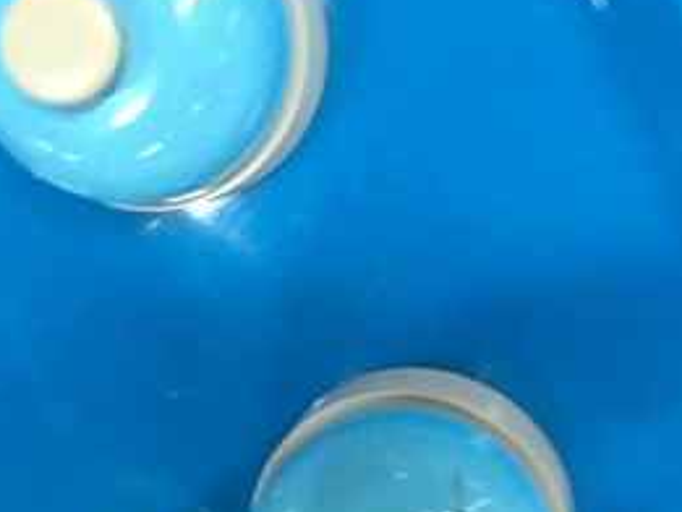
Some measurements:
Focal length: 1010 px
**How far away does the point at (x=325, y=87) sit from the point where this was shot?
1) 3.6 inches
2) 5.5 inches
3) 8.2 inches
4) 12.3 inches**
3

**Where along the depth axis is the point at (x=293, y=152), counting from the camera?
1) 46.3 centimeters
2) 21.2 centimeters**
2

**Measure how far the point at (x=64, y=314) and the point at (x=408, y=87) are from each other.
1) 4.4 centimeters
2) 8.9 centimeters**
2

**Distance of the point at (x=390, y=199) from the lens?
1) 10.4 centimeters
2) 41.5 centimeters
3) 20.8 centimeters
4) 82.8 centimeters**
3

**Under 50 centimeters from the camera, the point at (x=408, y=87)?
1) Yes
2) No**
1

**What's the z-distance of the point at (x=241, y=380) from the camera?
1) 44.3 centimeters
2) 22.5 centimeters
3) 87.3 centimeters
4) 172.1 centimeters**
2

